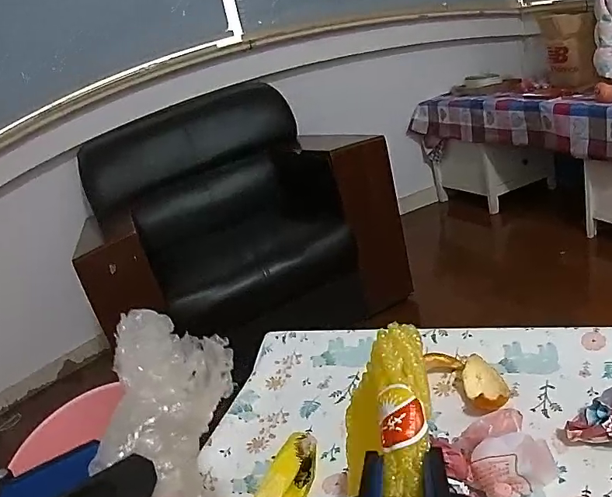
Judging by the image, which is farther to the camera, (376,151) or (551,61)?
(551,61)

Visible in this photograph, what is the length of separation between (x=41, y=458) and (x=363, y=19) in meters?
1.992

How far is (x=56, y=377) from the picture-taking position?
178.2 cm

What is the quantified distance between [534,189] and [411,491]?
2.368 metres

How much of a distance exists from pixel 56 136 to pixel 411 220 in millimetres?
1588

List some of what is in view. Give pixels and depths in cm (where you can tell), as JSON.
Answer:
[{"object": "orange peel", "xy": [474, 377], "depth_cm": 37.4}, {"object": "yellow foam net", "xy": [397, 431]}]

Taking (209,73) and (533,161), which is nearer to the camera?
(209,73)

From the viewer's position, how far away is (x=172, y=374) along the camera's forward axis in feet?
0.598

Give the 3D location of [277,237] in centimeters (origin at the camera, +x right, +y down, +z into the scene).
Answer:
(-8.2, -3.4, 138.5)

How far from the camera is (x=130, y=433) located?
0.165m

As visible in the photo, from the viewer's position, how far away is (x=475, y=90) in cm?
208.5

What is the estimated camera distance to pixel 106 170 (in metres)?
1.564

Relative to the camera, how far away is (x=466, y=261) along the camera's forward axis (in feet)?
5.499

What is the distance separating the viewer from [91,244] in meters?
1.174

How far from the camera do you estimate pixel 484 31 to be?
2.190 meters

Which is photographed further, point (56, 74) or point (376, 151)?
point (56, 74)

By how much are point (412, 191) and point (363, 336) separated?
6.294 feet

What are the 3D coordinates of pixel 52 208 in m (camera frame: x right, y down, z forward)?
(-0.989, -0.197, 1.674)
